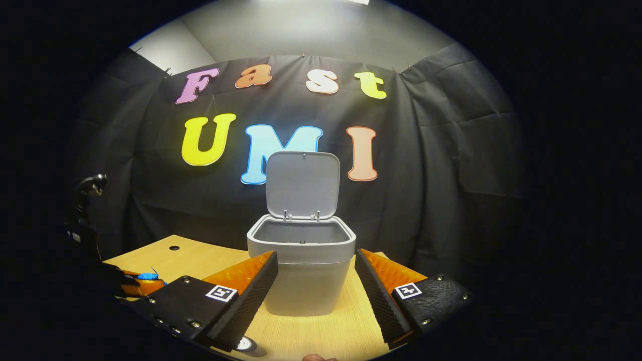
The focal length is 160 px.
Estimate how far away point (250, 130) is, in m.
0.643
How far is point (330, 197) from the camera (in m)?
0.440
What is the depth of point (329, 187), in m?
0.432
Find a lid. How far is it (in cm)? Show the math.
Position in the image: (302, 183)
Edges: (266, 184), (338, 186)
Span in pixels = √((338 - 266)² + (186 - 184)²) = 72 px
True span ≈ 19.3 cm
Distance from the camera = focal length × true span / span in pixels = 160 × 19.3 / 72 = 42.9 cm
